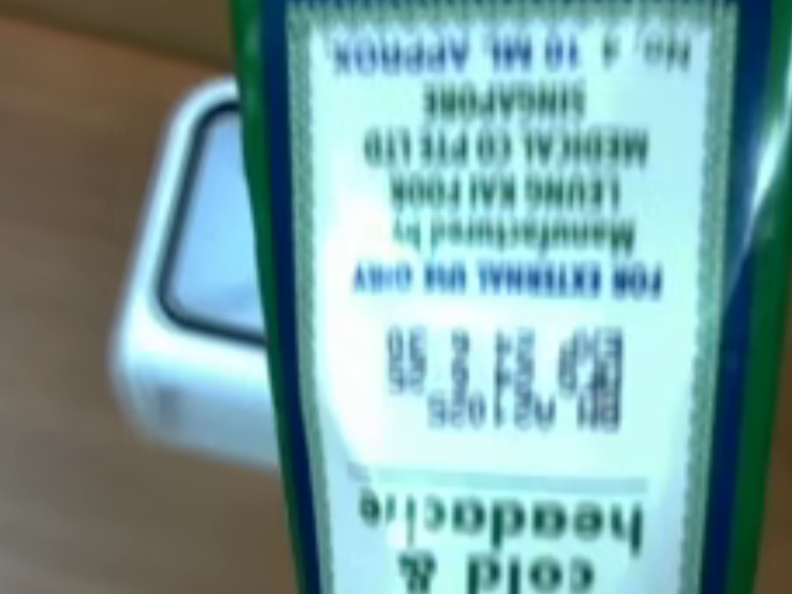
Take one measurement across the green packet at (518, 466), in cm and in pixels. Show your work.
True size ~ 2.7 cm
Edge pixels: (284, 458), (767, 475)
Size in the image = sqrt((767 - 284)**2 + (475 - 458)**2) = 483 px
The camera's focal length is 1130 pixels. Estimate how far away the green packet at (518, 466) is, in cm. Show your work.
Distance from the camera = focal length * true size / size in the image = 1130 * 2.7 / 483 = 6.3 cm
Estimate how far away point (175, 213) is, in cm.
39.0
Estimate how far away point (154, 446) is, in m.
0.437
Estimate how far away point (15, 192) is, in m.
0.472
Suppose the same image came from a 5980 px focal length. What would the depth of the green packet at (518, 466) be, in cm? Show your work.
Distance from the camera = focal length * true size / size in the image = 5980 * 2.7 / 483 = 33.4 cm
